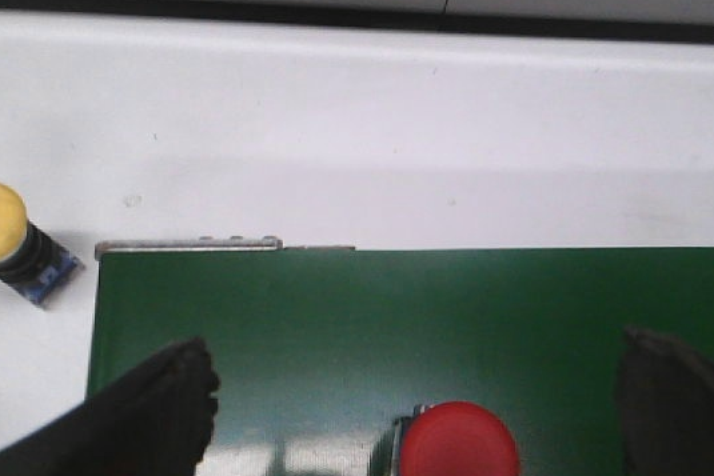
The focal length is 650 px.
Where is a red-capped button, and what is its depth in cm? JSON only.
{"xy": [459, 463], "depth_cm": 19.2}
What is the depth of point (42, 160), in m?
0.36
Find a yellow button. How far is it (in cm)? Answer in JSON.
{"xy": [6, 207], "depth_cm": 27.5}
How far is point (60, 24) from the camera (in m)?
0.39
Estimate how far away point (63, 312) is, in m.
0.33
